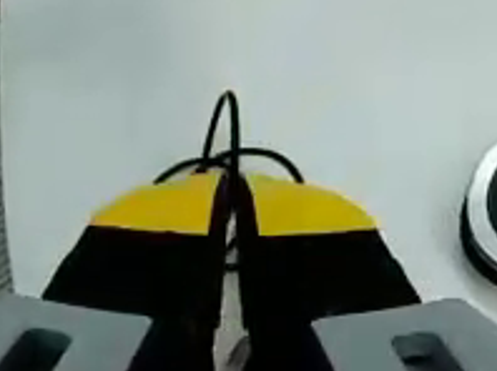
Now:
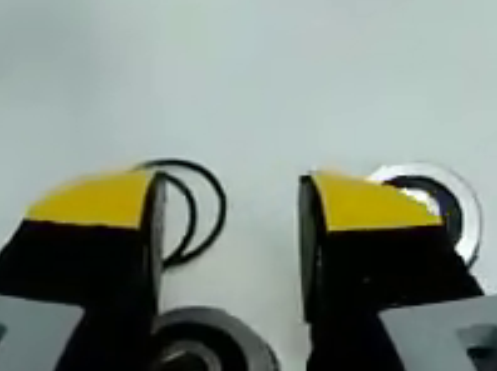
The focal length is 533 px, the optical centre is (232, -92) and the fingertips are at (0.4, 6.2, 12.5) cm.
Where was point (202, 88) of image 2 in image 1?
[285, 58]
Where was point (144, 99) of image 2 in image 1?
[219, 68]
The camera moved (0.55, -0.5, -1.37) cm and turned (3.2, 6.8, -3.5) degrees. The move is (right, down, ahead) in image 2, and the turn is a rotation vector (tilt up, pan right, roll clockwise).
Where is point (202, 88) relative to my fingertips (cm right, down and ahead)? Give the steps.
Same point in image 1: (285, 58)
Lens distortion: too large to triangulate
Estimated depth ≈ 20.7 cm
Right of the camera ≈ -1.2 cm
Down from the camera ≈ 7.3 cm
From the fingertips = (right, down, depth) - fingertips = (-1.2, 7.3, 20.7) - (0.4, 6.2, 12.5) = (-1.6, 1.1, 8.2) cm
Between the fingers? no
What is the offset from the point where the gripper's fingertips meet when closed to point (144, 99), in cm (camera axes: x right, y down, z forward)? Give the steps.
Same point in image 1: (219, 68)
Lens distortion: too large to triangulate
Estimated depth ≈ 21.1 cm
Right of the camera ≈ -3.7 cm
Down from the camera ≈ 8.0 cm
From the fingertips = (right, down, depth) - fingertips = (-3.7, 8.0, 21.1) - (0.4, 6.2, 12.5) = (-4.1, 1.8, 8.6) cm
Between the fingers? no
